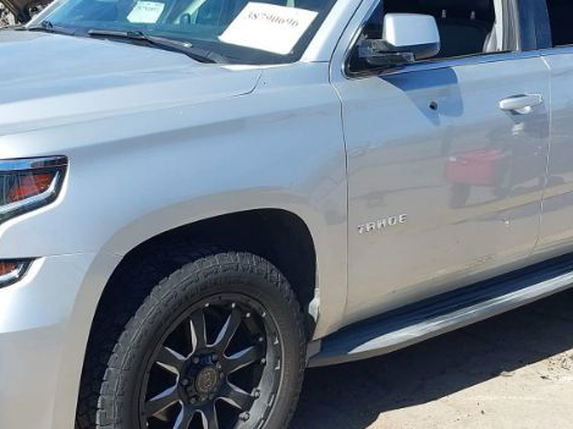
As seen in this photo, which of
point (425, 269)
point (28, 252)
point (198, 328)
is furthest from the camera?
point (425, 269)

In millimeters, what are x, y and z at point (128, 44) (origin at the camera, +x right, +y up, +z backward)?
(-570, 614, -3699)

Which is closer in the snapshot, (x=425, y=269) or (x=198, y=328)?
(x=198, y=328)

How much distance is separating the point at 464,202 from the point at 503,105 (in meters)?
0.42

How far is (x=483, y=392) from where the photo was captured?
439 cm

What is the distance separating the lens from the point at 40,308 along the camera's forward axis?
2692mm

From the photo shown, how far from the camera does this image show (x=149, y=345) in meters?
2.97

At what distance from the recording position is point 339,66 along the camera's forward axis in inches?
136

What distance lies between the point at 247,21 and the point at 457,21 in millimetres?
1097

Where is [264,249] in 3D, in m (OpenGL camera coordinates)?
(-0.07, -0.12, -3.43)

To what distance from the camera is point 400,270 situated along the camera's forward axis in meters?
3.75

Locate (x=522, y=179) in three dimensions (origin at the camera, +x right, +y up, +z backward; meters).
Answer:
(0.94, 0.14, -4.13)

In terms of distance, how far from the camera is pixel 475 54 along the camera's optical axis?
4.09 m

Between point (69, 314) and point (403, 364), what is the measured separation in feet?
7.46

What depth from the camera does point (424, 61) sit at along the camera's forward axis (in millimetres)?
3825

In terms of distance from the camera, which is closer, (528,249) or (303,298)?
(303,298)

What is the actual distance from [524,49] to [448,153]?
29.9 inches

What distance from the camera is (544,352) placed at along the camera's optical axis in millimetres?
4918

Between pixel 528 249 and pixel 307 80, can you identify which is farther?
pixel 528 249

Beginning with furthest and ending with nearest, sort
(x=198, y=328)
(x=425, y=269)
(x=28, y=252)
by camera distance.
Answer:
(x=425, y=269)
(x=198, y=328)
(x=28, y=252)

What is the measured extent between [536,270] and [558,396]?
1.87ft

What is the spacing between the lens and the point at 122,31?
3906 millimetres

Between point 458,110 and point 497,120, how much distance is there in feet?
0.78
